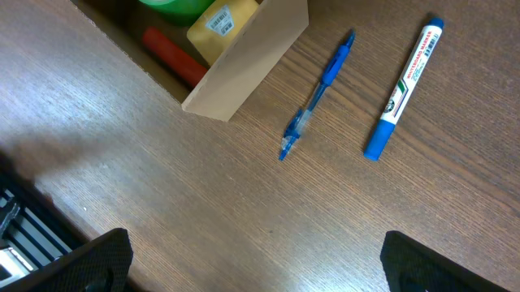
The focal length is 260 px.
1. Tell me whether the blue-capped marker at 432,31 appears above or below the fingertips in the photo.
In the photo, the blue-capped marker at 432,31 is above the fingertips.
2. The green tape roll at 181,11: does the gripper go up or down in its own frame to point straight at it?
Go up.
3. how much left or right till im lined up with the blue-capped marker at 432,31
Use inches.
Should be 6.1 in to the right.
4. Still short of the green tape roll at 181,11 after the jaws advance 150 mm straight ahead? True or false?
true
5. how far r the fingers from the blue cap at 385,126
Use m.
Around 0.198 m to the blue cap at 385,126.
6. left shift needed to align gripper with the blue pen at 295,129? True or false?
false
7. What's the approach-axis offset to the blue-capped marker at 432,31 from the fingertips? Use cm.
18.5 cm.
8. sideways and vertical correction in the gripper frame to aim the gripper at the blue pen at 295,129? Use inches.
It's 1.5 in to the right and 1.0 in down.
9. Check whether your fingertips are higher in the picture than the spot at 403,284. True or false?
True.
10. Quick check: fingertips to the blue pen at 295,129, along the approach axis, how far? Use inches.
Still 7.1 in.
